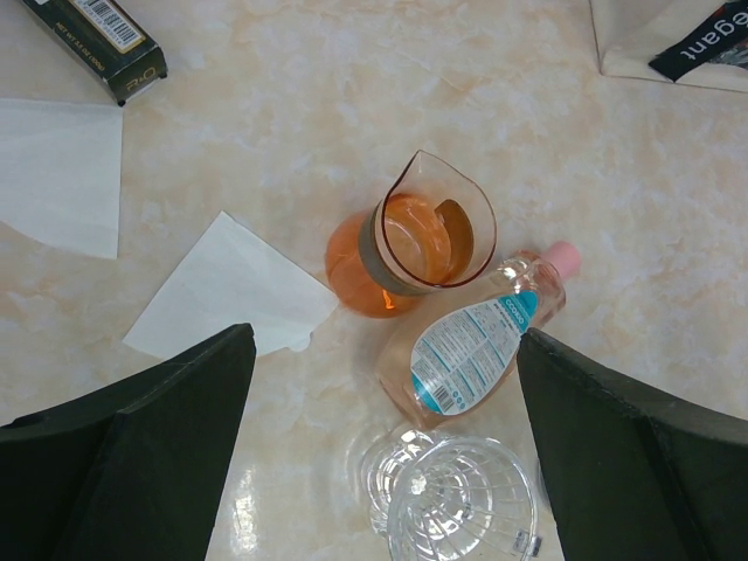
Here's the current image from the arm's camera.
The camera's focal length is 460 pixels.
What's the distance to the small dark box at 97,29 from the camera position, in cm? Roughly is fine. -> Looks like 30 centimetres.
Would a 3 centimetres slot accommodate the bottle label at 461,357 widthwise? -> no
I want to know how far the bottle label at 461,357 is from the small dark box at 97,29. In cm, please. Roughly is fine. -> It's about 34 centimetres.
